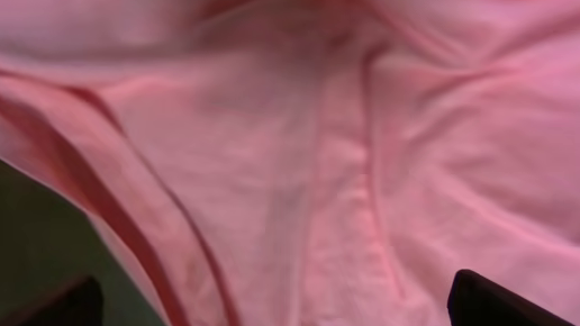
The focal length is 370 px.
Quick one: depth of the point at column 463, row 92? In centimeters, please. Reply in plain English. Answer: I'd estimate 22.9 centimetres.
If I'm looking through this camera, how far away is the point at column 210, row 45? In centimeters, please. Reply in plain English. Answer: I'd say 22.5 centimetres.
In this picture, how far from the camera is the point at column 118, row 190? In centimeters, please. Reply in plain English. Answer: It's roughly 23.0 centimetres from the lens.
How far do you reckon the point at column 188, row 196 is from the point at column 16, row 82? In centimeters, please. Reply in plain English. Answer: It's about 13.4 centimetres.
